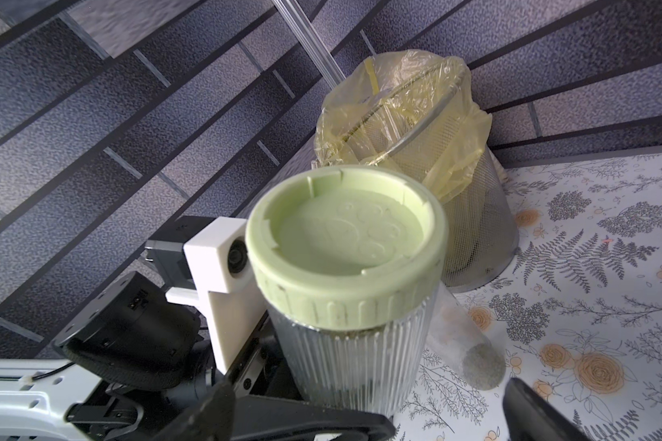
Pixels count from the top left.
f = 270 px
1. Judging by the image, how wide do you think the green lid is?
7.1 cm
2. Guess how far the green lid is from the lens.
11.5 cm
